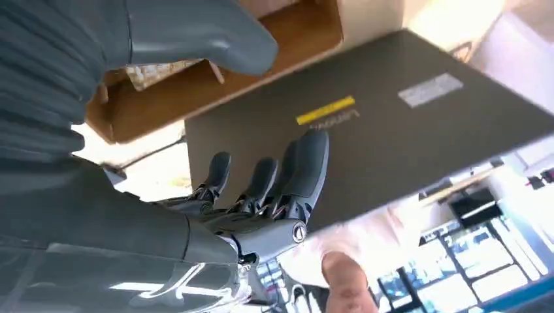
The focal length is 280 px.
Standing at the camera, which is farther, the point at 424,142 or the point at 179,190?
the point at 179,190

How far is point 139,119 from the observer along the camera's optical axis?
0.712 feet

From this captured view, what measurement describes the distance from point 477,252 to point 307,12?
5.462 m

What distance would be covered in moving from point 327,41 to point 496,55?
19.45 inches

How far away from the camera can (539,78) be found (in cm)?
46.4

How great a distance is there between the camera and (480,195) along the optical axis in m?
2.894

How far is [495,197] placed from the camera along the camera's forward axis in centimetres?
284.3

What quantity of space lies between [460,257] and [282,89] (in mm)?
5220

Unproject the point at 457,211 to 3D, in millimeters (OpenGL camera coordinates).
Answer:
(1842, -539, -2867)

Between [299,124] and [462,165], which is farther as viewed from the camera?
[299,124]

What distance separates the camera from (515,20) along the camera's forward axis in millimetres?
467

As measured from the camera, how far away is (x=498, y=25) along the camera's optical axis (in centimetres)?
49.5

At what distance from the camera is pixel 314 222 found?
248 millimetres

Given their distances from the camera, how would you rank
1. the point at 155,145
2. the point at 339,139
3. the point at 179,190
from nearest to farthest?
the point at 339,139 < the point at 155,145 < the point at 179,190

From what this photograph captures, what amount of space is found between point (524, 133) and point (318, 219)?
7.98 inches

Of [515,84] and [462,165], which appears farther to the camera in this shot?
[515,84]

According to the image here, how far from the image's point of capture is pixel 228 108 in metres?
0.387

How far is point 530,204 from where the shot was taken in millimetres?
4619

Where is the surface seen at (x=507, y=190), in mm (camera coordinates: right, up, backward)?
(2216, -300, -2696)

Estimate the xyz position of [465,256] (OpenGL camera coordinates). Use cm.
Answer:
(296.3, -154.3, -441.1)

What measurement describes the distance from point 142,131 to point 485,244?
18.317 feet

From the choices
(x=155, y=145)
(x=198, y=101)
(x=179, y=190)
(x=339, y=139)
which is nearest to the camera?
(x=198, y=101)

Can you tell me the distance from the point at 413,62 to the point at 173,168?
0.440 meters
